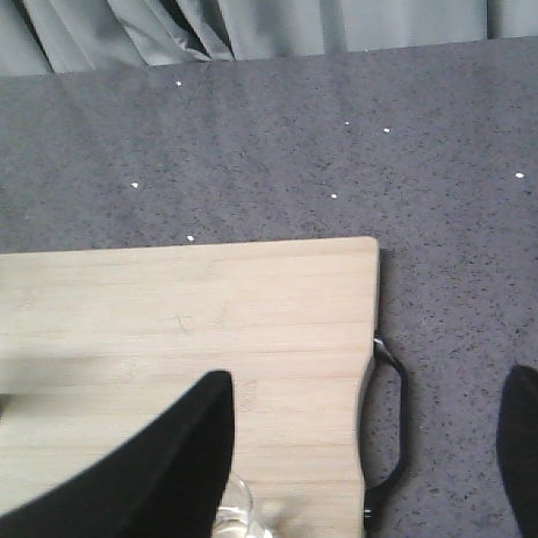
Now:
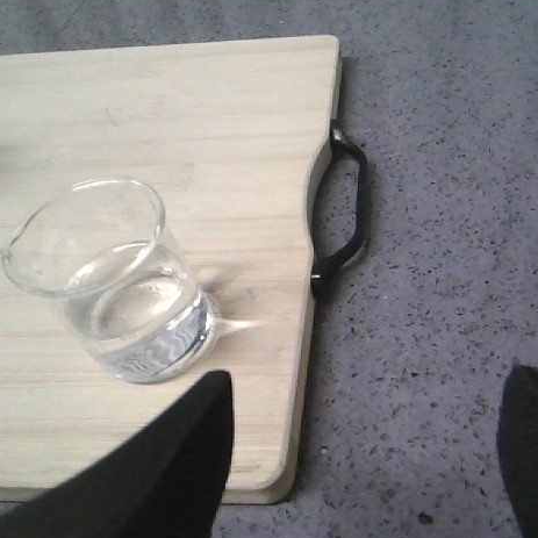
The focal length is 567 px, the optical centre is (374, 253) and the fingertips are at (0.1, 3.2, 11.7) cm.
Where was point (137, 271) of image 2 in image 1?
out of view
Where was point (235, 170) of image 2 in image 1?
[292, 389]
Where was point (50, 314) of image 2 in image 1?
out of view
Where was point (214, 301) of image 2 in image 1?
out of view
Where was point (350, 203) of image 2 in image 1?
[392, 416]
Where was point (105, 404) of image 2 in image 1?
out of view
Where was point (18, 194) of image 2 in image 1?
[102, 411]
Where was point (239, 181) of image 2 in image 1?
[297, 402]
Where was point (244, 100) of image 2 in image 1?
[298, 309]
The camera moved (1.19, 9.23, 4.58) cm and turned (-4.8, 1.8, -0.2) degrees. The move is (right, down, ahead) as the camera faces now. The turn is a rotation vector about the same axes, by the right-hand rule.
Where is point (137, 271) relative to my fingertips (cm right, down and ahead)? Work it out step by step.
Same point in image 1: out of view, so can't triangulate
Depth by eye ≈ 17.3 cm
Right of the camera = (x - centre x) * depth / focal length = (137 - 374) * 17.3 / 567 = -7.2 cm
Down from the camera = (y - centre y) * depth / focal length = (271 - 253) * 17.3 / 567 = 0.5 cm
From the fingertips = (right, down, depth) - fingertips = (-7.2, 0.5, 17.3) - (0.1, 3.2, 11.7) = (-7.3, -2.7, 5.6) cm
Between the fingers? no
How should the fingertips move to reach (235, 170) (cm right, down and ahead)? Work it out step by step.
Same point in image 1: (292, 389)
Lens distortion: small
Corrected for the turn = (292, 389) rotated by (4.8, -1.8, 0.2) degrees = (275, 340)
Disparity in y = 340 - 170 = 170 px
Pixels from centre = 340 - 253 = 87 px
Depth = (focal length * move down - pixels from centre * move ahead) / disparity = (567 * 9.23 - 87 * 4.58) / 170 = (5233.41 - 398.46) / 170 = 4834.95 / 170 = 28.4 cm
Right of the camera = (x - centre x) * depth / focal length = (235 - 374) * 28.4 / 567 = -7.0 cm
Down from the camera = (y - centre y) * depth / focal length = (170 - 253) * 28.4 / 567 = -4.2 cm
From the fingertips = (right, down, depth) - fingertips = (-7.0, -4.2, 28.4) - (0.1, 3.2, 11.7) = (-7.1, -7.4, 16.7) cm
Between the fingers? no
